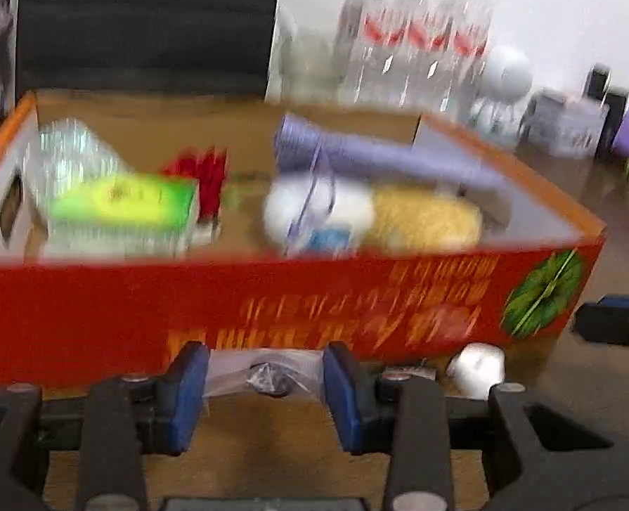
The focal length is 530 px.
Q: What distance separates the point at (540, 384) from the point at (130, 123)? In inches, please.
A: 12.9 in
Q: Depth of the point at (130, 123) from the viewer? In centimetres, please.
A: 36.7 cm
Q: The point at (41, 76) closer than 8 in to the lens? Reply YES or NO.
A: NO
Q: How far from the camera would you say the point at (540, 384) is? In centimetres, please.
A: 26.3 cm
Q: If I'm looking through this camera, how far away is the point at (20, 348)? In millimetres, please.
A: 184 mm
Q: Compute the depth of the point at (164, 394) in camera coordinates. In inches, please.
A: 4.0 in
